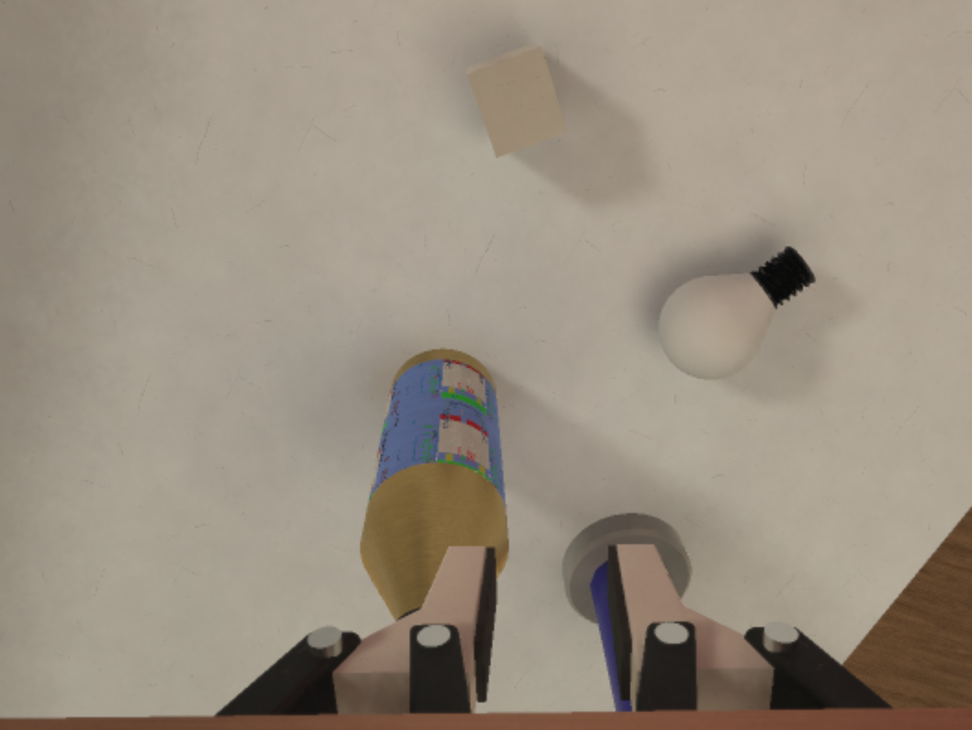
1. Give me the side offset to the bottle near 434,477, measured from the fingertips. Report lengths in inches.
1.9 inches to the left
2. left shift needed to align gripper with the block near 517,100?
yes
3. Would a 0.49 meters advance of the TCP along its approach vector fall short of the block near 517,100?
no
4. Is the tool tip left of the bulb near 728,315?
yes
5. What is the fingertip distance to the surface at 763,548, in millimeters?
approximately 436 millimeters
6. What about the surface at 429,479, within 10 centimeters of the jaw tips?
no
